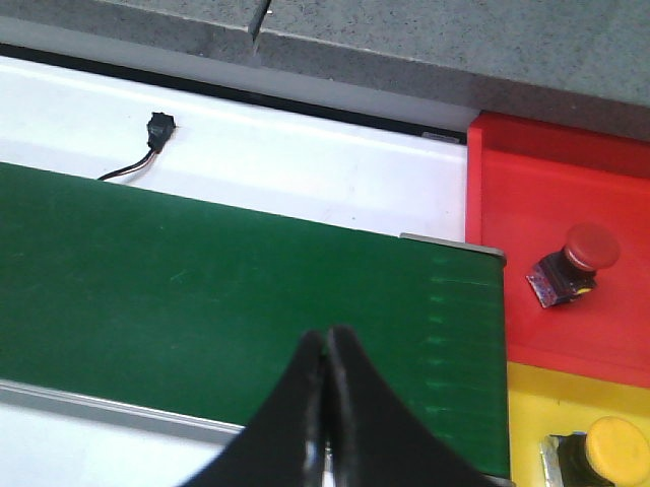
Is the spot at [310, 364] nearer to the camera than the spot at [296, 266], or the other way round?
[A] the spot at [310, 364]
[B] the spot at [296, 266]
[A] the spot at [310, 364]
Work out how far the spot at [576, 46] is from the camera's viewpoint.
[A] 18 inches
[B] 32 inches
[C] 11 inches
[A] 18 inches
Determine whether the spot at [315, 90] is located at a distance greater than 10 inches from the camera.
[A] No
[B] Yes
[B] Yes
